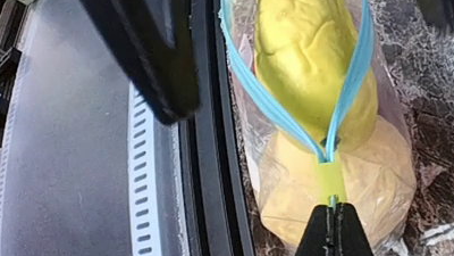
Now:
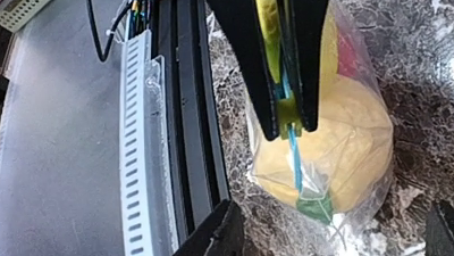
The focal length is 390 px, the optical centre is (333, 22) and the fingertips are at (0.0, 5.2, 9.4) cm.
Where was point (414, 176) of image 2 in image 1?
[437, 153]
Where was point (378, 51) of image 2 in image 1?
[401, 18]
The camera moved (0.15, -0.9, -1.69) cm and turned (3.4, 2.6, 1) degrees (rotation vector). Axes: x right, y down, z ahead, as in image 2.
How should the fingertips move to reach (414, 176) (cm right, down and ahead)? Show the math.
In image 1: (437, 153)
Lens distortion: too large to triangulate
Depth ≈ 22.4 cm
Right of the camera ≈ 5.0 cm
Down from the camera ≈ 9.5 cm
Offset = (right, down, depth) - fingertips = (5.0, 9.5, 22.4) - (0.0, 5.2, 9.4) = (5.0, 4.3, 13.0) cm
Is that point where the fingertips would close? no
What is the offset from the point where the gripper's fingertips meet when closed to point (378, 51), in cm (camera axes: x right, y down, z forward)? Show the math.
In image 1: (401, 18)
Lens distortion: small
With the camera's turn undone = (401, 18) rotated by (-3.4, -2.6, -1) degrees = (383, 40)
Shift in y = 40 - 51 = -11 px
Pixels from centre = 40 - 22 = 18 px
Depth = (focal length * move down - pixels from centre * move ahead) / shift = (390 * (-0.9) - 18 * (-1.69)) / (-11) = (-351 - (-30.42)) / (-11) = -320.58 / (-11) = 29.1 cm
Right of the camera = (x - centre x) * depth / focal length = (378 - 333) * 29.1 / 390 = 3.4 cm
Down from the camera = (y - centre y) * depth / focal length = (51 - 22) * 29.1 / 390 = 2.2 cm
Offset = (right, down, depth) - fingertips = (3.4, 2.2, 29.1) - (0.0, 5.2, 9.4) = (3.4, -3.0, 19.7) cm
Is that point where the fingertips would close? no
